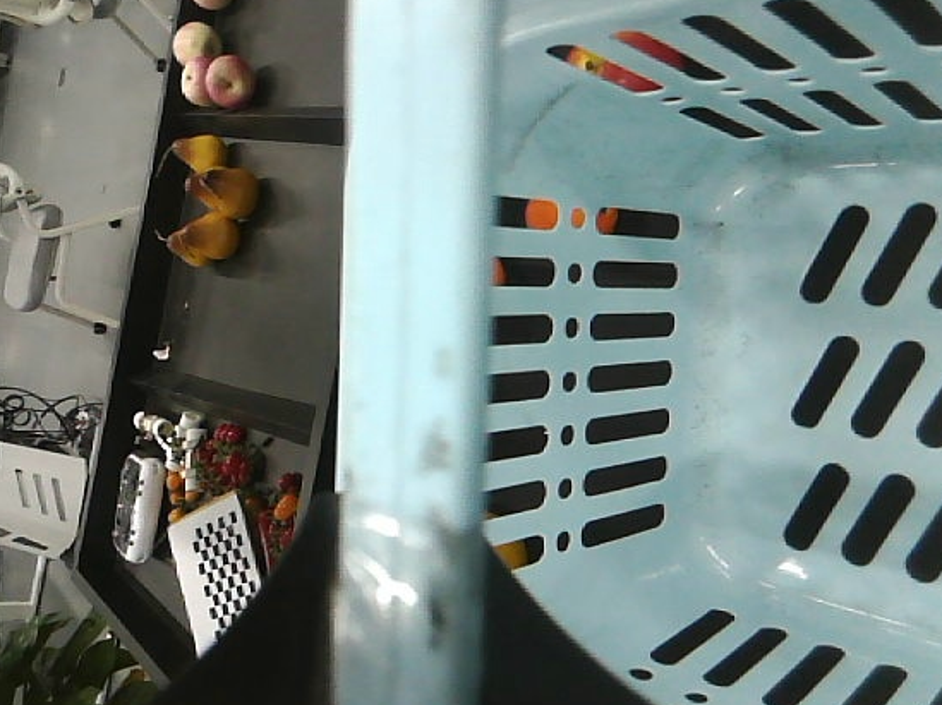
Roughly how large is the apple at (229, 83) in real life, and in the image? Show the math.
Physical span ~ 7.8 cm
Edges: (229, 55), (229, 108)
Span in the image = 108 - 55 = 53 px
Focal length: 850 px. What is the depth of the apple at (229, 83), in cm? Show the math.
Distance = focal length * physical span / span in the image = 850 * 7.8 / 53 = 125.1 cm
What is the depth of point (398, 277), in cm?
8.3
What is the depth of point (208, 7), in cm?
143.4
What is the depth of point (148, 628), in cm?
129.4
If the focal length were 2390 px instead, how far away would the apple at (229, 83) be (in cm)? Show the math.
Distance = focal length * physical span / span in the image = 2390 * 7.8 / 53 = 351.7 cm
